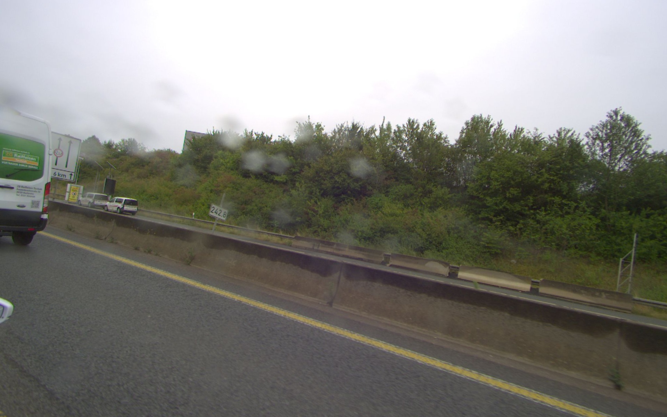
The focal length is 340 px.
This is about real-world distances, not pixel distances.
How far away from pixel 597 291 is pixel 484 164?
15016 millimetres

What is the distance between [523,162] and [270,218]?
2480cm

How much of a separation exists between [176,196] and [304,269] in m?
40.8

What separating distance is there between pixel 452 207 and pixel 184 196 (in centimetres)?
3201

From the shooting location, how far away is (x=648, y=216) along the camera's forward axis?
26.8 m

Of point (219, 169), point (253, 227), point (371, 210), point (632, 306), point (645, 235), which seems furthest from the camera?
point (219, 169)

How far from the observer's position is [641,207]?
83.3ft

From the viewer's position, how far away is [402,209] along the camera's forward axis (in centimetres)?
3185

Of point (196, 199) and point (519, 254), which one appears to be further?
point (196, 199)

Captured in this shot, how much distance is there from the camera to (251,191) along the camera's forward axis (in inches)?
1575

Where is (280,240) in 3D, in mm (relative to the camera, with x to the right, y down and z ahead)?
(-4819, 1915, 30124)

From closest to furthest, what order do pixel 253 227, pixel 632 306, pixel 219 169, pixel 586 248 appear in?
pixel 632 306 → pixel 586 248 → pixel 253 227 → pixel 219 169

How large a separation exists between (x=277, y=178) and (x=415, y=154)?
1634 centimetres

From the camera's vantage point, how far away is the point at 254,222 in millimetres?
37281

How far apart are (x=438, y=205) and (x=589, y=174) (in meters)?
11.7

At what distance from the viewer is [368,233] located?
29915 mm

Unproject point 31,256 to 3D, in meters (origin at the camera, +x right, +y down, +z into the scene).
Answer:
(-6.05, 0.74, 6.82)

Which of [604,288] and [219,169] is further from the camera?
[219,169]

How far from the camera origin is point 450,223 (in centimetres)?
2865

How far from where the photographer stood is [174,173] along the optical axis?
55421mm

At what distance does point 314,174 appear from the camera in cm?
3806

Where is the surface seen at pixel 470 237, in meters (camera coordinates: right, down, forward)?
(11.00, 1.53, 27.93)

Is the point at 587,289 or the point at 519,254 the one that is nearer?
the point at 587,289
